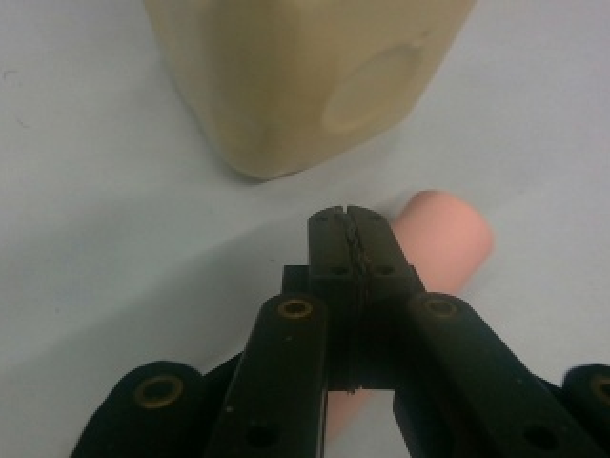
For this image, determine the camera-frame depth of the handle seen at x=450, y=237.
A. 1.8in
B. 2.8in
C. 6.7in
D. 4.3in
D
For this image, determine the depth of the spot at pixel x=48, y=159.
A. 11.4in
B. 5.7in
B
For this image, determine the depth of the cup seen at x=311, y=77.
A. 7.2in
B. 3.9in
B
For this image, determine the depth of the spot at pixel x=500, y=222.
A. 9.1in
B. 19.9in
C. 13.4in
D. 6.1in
D
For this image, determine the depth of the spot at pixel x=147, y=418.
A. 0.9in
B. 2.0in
B
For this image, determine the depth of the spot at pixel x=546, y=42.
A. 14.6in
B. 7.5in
B
